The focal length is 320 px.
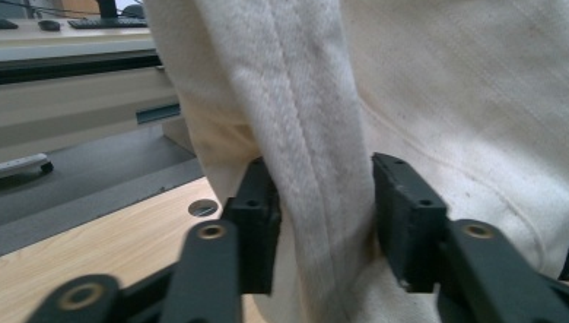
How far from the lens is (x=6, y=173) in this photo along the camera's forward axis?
61.84 inches

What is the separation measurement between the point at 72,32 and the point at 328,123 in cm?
156.8

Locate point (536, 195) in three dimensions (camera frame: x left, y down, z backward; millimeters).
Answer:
(-134, 18, -164)

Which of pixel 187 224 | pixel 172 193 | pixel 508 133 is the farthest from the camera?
pixel 172 193

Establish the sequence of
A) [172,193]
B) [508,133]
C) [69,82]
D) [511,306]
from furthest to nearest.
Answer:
1. [69,82]
2. [172,193]
3. [508,133]
4. [511,306]

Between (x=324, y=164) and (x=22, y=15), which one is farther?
(x=22, y=15)

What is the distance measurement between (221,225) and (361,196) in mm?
43

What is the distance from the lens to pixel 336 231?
0.093 metres

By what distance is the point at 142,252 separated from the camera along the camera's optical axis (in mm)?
450

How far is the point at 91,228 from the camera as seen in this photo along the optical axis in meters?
0.484

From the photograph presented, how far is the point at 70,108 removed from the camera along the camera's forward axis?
4.249 feet

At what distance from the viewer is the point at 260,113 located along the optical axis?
8.2 cm

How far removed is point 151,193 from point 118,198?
0.472ft

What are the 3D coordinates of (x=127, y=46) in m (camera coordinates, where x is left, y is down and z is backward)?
(0.620, -0.457, -1.267)

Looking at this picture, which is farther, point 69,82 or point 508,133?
point 69,82

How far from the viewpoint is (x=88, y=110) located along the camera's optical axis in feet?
4.401

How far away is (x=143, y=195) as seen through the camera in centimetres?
157.6

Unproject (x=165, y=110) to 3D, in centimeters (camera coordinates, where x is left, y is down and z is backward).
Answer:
(58.9, -25.4, -158.7)

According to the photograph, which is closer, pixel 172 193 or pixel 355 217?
pixel 355 217

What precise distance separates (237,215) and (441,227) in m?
0.048

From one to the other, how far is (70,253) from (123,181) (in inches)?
52.72

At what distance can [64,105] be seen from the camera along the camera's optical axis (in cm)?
127.7

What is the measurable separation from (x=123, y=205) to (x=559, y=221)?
63.88 inches
